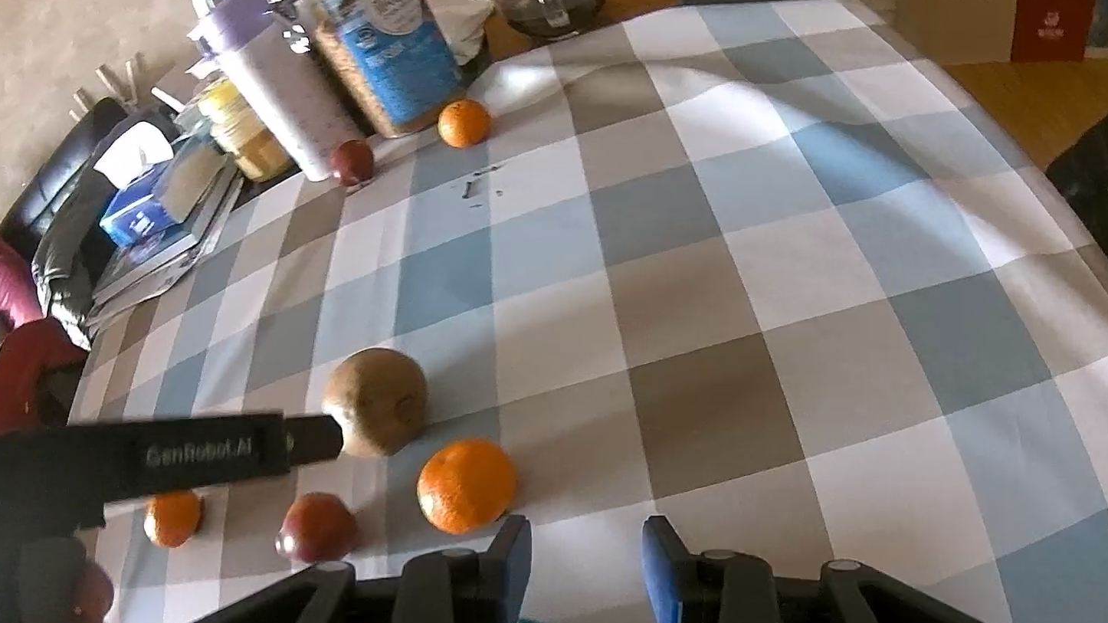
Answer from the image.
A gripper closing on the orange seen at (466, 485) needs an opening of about four centimetres.
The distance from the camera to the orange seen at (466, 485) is twenty-two centimetres.
